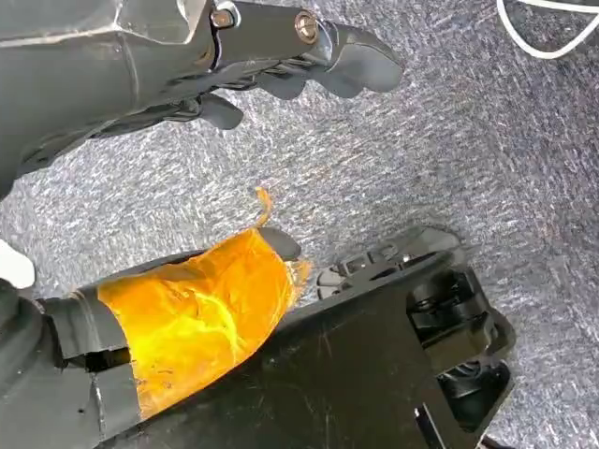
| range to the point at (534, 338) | 53 centimetres |
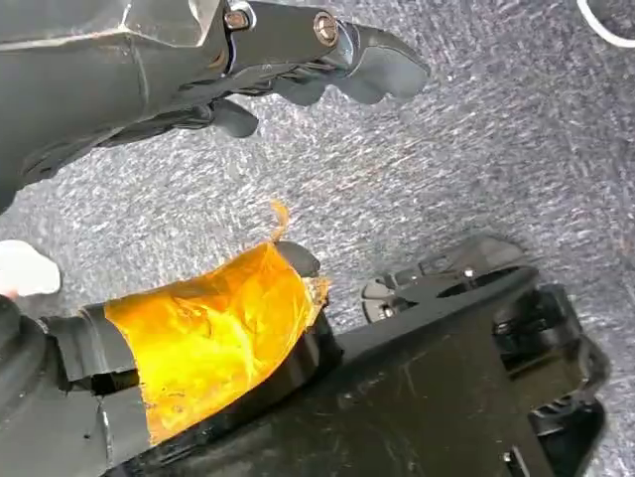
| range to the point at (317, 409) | 11 centimetres |
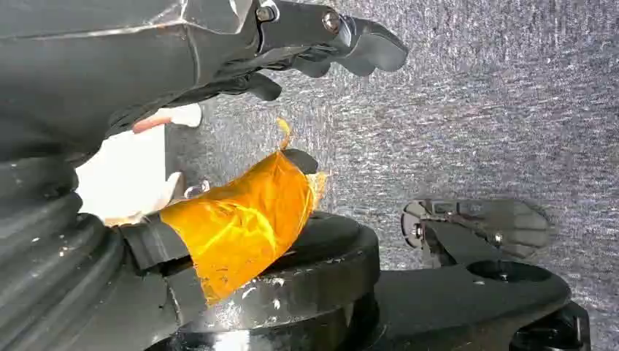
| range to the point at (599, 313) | 43 centimetres |
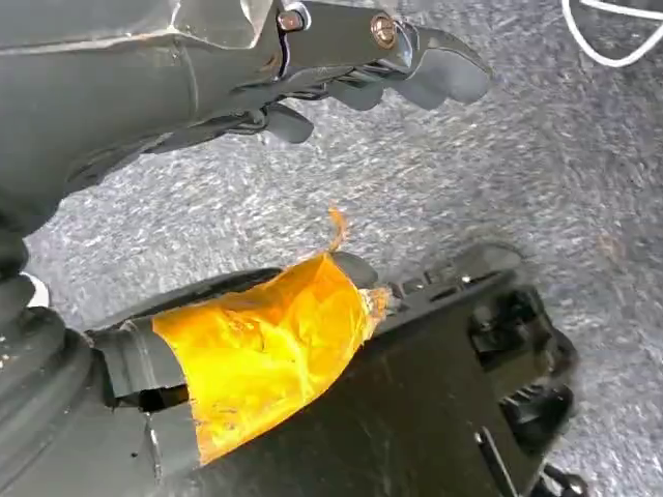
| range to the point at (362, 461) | 14 centimetres |
